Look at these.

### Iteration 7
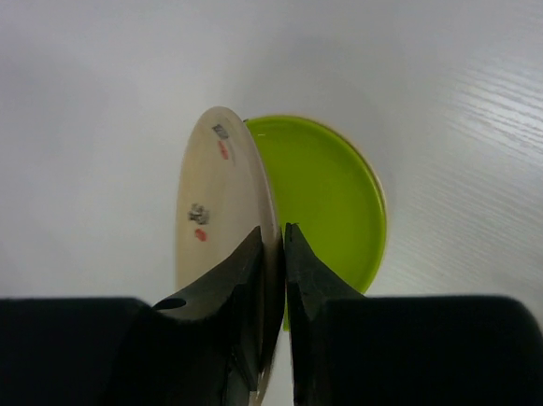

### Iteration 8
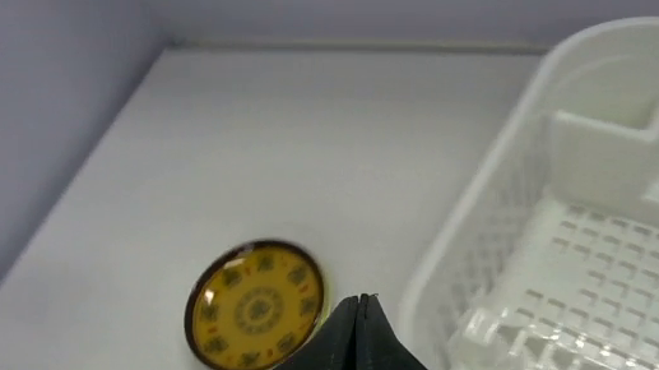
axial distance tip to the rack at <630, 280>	19 cm
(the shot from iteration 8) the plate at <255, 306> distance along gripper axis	20 cm
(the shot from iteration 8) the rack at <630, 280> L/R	Right
